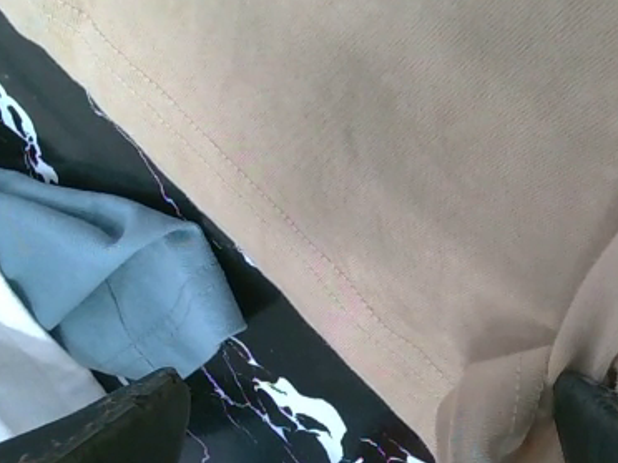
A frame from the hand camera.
Hit the blue-grey garment located at (120, 279) from its right side, as seen in the image: would it move toward the picture's middle?
Answer: No
If I push the blue-grey garment located at (120, 279) from its right side, will it move toward the centre or away from the centre of the photo?
Answer: Away from the centre
